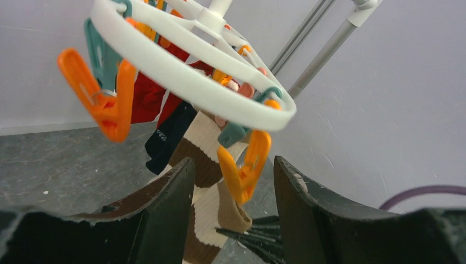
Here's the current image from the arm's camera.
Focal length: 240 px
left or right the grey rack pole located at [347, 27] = right
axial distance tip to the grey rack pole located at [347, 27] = 25.2 centimeters
